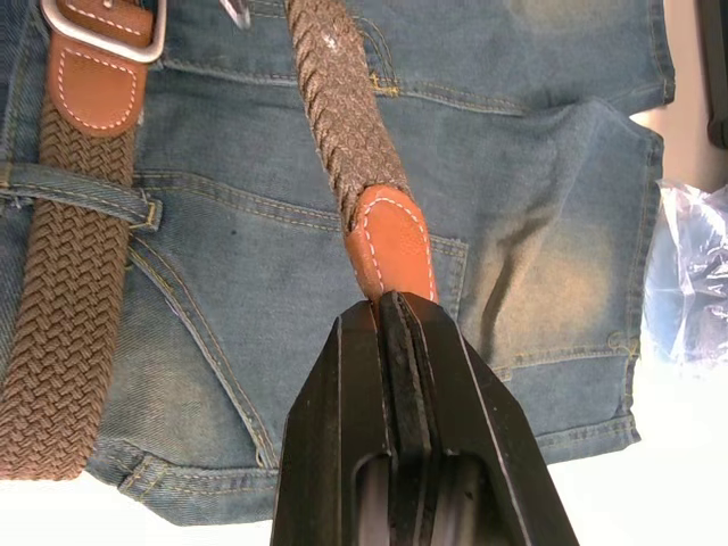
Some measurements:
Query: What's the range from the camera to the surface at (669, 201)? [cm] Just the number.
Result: 35.8
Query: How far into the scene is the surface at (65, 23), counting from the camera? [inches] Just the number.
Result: 6.8
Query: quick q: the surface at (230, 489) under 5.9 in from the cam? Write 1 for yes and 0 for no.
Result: 0
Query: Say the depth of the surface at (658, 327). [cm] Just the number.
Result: 39.7
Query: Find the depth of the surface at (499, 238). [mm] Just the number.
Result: 314
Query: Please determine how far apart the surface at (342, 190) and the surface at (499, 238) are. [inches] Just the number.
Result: 9.2
